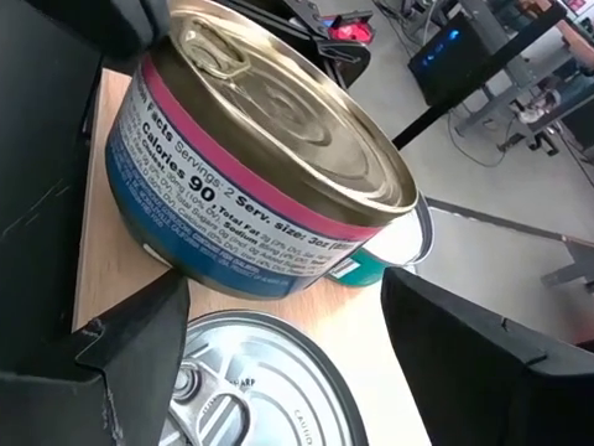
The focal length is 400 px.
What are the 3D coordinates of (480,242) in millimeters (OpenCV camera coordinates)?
(997, 104, 2303)

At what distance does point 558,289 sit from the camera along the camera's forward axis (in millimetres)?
2545

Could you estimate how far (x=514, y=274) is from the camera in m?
2.323

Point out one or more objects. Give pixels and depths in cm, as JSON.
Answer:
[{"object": "silver-topped can", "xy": [233, 379], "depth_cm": 12.2}]

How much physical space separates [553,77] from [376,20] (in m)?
1.320

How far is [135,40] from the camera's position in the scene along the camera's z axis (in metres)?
0.077

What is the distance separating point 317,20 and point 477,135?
10.038 feet

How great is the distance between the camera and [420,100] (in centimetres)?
283.5

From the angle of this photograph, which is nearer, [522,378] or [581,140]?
[522,378]

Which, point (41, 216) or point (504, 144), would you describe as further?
point (504, 144)

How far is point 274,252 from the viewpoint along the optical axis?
0.090 metres

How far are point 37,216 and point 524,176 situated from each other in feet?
11.802

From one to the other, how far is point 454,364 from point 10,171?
21.1 centimetres

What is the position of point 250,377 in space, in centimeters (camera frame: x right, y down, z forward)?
(-1.5, 4.9, 12.7)

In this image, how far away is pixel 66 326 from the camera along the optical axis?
169 millimetres

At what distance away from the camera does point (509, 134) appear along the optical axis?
10.649ft

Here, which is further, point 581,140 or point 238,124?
point 581,140

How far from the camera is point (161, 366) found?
79 millimetres
